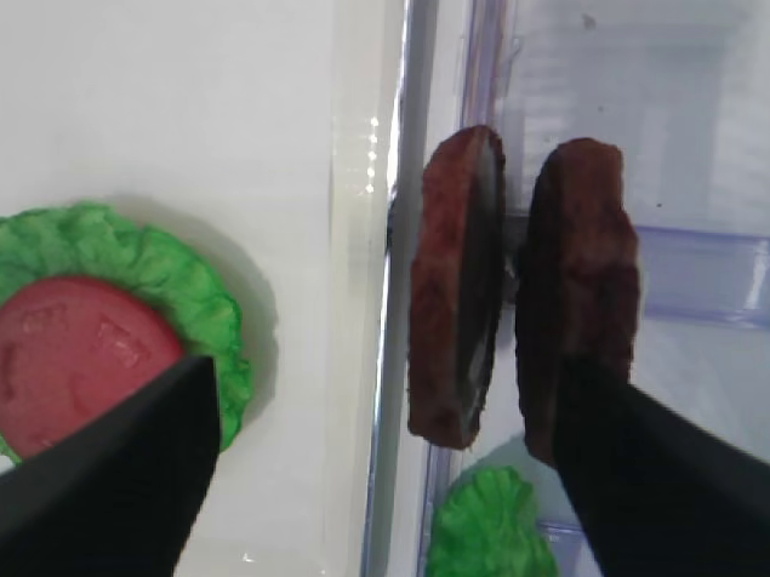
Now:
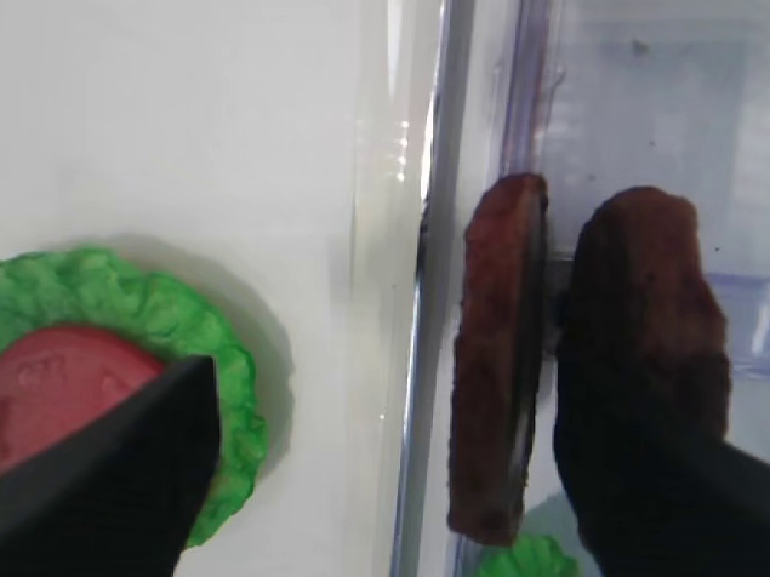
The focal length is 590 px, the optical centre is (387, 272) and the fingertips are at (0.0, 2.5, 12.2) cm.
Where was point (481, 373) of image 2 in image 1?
[432, 291]
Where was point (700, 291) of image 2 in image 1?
[618, 217]
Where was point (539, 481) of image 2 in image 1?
[500, 423]
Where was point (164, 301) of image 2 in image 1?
[157, 253]
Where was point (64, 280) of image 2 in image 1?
[65, 235]
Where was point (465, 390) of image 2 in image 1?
[419, 306]
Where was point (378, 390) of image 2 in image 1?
[356, 341]
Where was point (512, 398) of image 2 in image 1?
[459, 310]
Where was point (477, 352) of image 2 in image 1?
[429, 271]
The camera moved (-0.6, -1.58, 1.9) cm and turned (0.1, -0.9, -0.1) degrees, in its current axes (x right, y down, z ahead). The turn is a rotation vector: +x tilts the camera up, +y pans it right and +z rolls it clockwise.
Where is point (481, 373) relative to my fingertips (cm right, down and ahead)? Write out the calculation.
In image 1: (432, 291)
Lens distortion: small
With the camera's turn undone = (432, 291) rotated by (-0.1, 0.9, 0.1) degrees = (441, 292)
Parallax in y = 292 - 373 = -81 px
Pixels from centre = 292 - 272 = 20 px
Depth = (focal length × move down - pixels from centre × move ahead) / parallax = (590 × (-1.58) - 20 × 1.9) / (-81) = (-932.2 - 38) / (-81) = -970.2 / (-81) = 12.0 cm
Right of the camera = (x - centre x) × depth / focal length = (481 - 387) × 12.0 / 590 = 1.9 cm
Down from the camera = (y - centre y) × depth / focal length = (373 - 272) × 12.0 / 590 = 2.1 cm
From the fingertips = (right, down, depth) - fingertips = (1.9, 2.1, 12.0) - (0.0, 2.5, 12.2) = (1.9, -0.4, -0.2) cm
Between the fingers? yes
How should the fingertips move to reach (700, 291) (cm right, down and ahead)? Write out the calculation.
In image 1: (618, 217)
Lens distortion: small
With the camera's turn undone = (618, 217) rotated by (-0.1, 0.9, 0.1) degrees = (629, 218)
Parallax in y = 218 - 291 = -73 px
Pixels from centre = 218 - 272 = -54 px
Depth = (focal length × move down - pixels from centre × move ahead) / parallax = (590 × (-1.58) - (-54) × 1.9) / (-73) = (-932.2 - (-102.6)) / (-73) = -829.6 / (-73) = 11.4 cm
Right of the camera = (x - centre x) × depth / focal length = (700 - 387) × 11.4 / 590 = 6.0 cm
Down from the camera = (y - centre y) × depth / focal length = (291 - 272) × 11.4 / 590 = 0.4 cm
From the fingertips = (right, down, depth) - fingertips = (6.0, 0.4, 11.4) - (0.0, 2.5, 12.2) = (6.0, -2.1, -0.8) cm
Between the fingers? no
